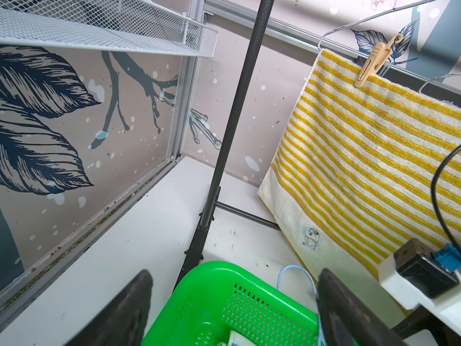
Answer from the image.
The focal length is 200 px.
Q: Please identify whether the clothespin near <380, 52> or the green basket near <221, 299> is farther from the gripper's fingertips.
A: The clothespin.
Q: Judging by the photo, is the striped towel near <367, 142> more to the left or more to the right than the green basket near <221, 299>?
A: Right.
Q: Moving the gripper 50 centimeters ahead, are its fingertips left short of the striped towel near <367, 142>?
A: No.
Q: Direction in the image for moving the clothespin near <380, 52> to the striped towel near <367, 142>? Answer up or down.
A: Down.
